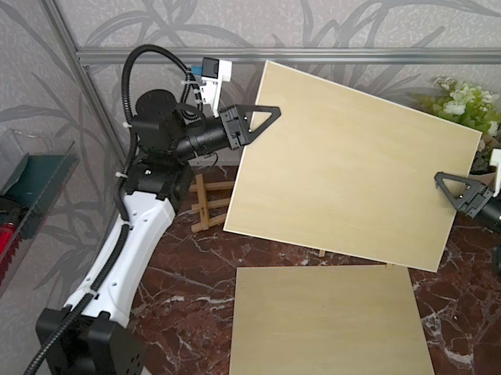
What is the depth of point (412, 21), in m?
0.92
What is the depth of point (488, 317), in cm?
90.7
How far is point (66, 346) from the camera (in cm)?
46.1
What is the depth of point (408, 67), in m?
1.02
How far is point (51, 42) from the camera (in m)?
0.89
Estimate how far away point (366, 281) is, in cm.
97.7
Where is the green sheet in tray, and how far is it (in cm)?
(41, 184), 68.7 cm
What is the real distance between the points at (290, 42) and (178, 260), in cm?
64.4
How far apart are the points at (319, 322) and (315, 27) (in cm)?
72.6
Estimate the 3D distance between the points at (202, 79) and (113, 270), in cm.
31.2
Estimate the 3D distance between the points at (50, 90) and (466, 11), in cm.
101.4
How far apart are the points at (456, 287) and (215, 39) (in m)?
0.88
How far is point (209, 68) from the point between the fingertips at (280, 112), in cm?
13.4
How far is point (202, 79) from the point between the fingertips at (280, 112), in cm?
13.5
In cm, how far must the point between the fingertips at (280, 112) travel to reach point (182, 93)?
16.1
